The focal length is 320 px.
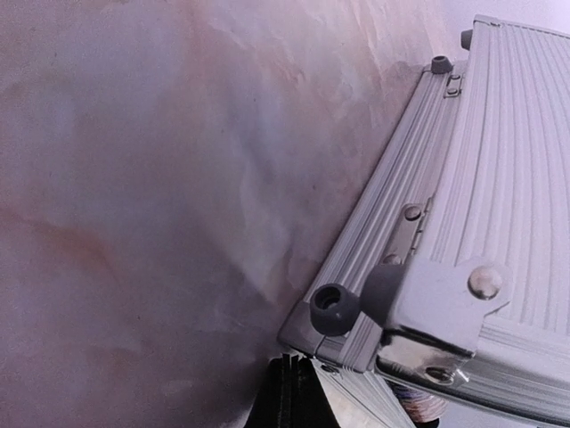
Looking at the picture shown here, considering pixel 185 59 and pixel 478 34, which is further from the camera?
pixel 478 34

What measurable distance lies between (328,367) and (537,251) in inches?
2.74

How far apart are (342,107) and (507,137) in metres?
0.06

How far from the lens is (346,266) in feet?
0.34

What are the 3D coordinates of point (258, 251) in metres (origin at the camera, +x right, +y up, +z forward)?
(-0.008, -0.010, 0.086)

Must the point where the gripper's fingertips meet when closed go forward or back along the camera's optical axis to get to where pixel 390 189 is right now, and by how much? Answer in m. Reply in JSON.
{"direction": "forward", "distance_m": 0.022}

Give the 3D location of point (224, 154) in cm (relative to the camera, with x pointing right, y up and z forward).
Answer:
(-1.5, 1.5, 7.5)

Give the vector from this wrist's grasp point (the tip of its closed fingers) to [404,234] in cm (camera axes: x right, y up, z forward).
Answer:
(3.7, 4.4, 0.3)

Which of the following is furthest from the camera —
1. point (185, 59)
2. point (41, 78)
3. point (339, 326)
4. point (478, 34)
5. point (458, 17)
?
point (458, 17)

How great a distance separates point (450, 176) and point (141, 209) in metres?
0.08

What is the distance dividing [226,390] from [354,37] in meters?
0.14

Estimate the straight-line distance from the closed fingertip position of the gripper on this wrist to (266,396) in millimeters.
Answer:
27

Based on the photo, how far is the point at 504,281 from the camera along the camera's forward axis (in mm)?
58

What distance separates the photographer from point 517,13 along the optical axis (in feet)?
0.75

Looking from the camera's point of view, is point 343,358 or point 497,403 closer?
point 497,403

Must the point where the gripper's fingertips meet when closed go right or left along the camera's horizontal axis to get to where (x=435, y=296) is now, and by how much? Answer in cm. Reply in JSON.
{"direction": "right", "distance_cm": 2.9}

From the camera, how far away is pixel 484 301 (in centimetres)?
5.5

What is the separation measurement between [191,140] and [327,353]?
0.07 meters

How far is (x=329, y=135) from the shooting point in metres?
0.11

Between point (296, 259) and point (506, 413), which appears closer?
point (506, 413)

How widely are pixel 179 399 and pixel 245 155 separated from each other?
6.6 cm

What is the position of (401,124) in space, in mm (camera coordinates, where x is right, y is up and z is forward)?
(59, 46, 149)

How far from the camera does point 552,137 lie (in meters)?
0.08

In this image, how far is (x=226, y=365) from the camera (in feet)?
0.26

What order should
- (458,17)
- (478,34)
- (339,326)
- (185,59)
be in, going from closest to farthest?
(185,59) → (339,326) → (478,34) → (458,17)

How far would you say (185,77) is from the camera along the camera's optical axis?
64 millimetres

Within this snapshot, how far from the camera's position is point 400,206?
108mm
